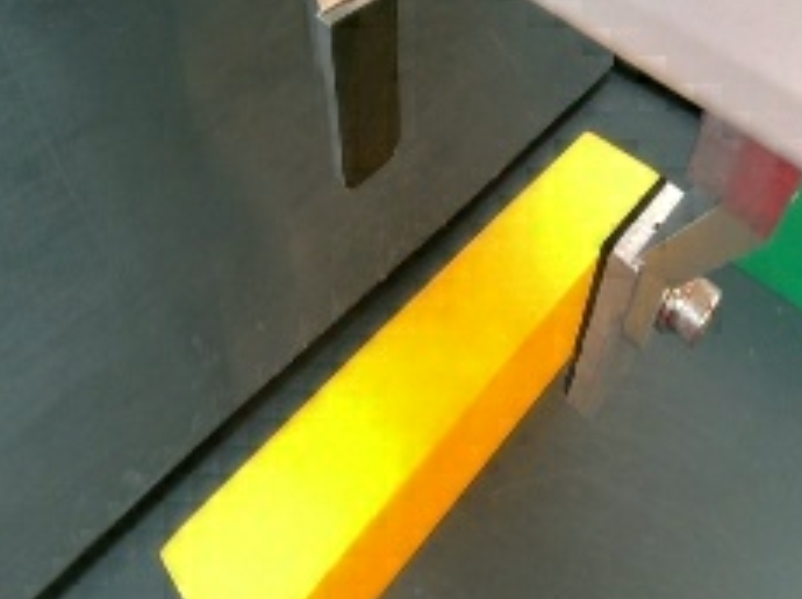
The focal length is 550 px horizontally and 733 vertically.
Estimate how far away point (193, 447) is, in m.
0.194
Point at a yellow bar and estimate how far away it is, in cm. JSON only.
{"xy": [298, 545], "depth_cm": 14.5}
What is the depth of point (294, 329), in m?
0.213
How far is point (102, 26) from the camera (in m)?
0.180
